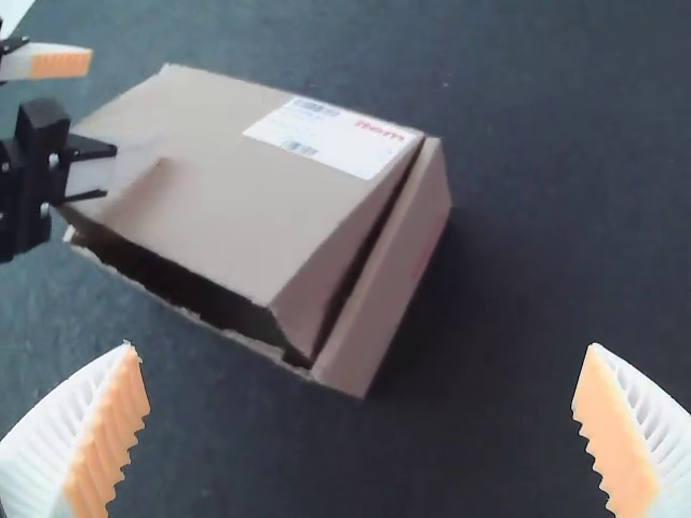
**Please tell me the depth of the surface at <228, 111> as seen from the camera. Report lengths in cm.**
28.1 centimetres

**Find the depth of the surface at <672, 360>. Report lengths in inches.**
11.5 inches

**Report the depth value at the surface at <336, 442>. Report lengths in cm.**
32.2 centimetres

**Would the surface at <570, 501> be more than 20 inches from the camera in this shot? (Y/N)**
N

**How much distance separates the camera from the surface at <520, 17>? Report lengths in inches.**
15.2 inches

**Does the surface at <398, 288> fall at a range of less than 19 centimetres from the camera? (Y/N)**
N

